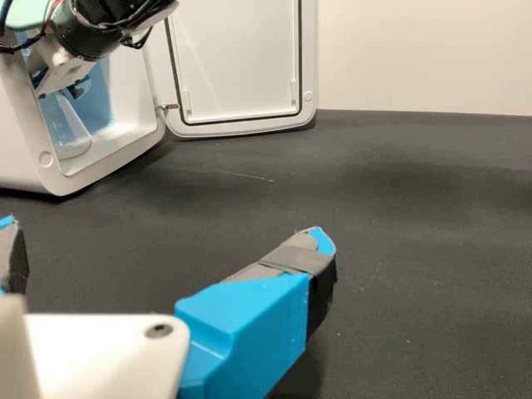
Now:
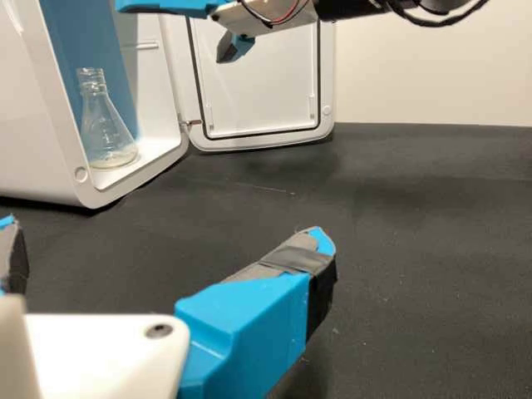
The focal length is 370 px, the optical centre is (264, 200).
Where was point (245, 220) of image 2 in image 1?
[225, 209]
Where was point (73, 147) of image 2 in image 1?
[36, 129]
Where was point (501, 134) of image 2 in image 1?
[482, 122]
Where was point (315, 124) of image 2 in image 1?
[296, 110]
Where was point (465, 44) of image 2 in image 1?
[448, 30]
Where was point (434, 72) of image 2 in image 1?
[417, 59]
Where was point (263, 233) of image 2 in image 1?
[243, 223]
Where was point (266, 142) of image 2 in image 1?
[246, 128]
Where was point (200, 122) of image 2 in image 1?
[177, 106]
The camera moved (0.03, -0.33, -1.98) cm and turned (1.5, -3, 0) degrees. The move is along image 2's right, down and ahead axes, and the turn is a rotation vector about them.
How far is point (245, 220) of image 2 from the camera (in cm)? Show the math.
In image 1: (225, 209)
Lens distortion: small
Without the rotation = (225, 209) rotated by (-1.5, 3, 0) degrees = (244, 219)
Disparity in x = 244 − 245 = -1 px, too small to triangulate
Depth by eye ≈ 44.4 cm
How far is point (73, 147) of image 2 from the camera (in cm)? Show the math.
In image 1: (36, 129)
Lens distortion: too large to triangulate
Depth by eye ≈ 44.5 cm
